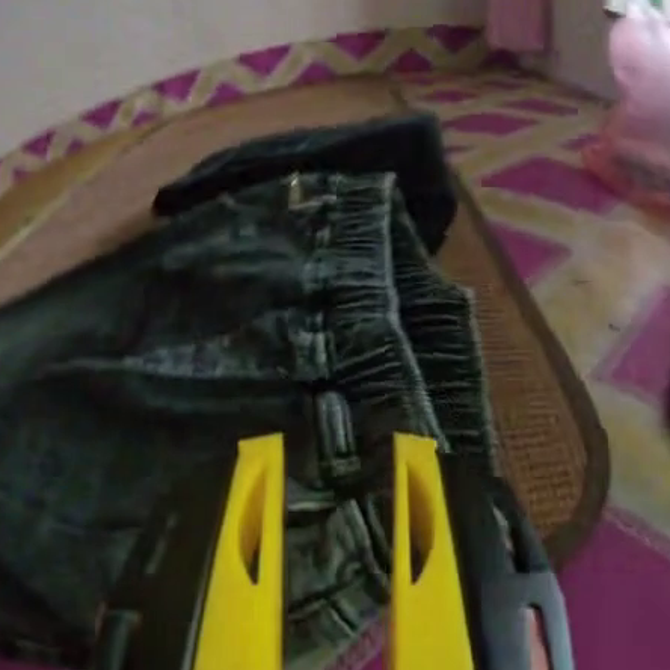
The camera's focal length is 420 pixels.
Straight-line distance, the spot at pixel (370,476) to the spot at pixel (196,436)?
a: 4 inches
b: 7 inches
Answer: b
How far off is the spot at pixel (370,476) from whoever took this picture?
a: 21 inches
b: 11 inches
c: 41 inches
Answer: b
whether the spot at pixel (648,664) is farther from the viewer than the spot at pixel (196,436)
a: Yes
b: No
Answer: b
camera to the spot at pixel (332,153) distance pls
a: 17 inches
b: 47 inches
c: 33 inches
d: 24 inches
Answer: d
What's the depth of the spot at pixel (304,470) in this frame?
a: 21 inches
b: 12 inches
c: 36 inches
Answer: b
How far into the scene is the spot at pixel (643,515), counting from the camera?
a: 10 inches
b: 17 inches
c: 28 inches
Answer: a
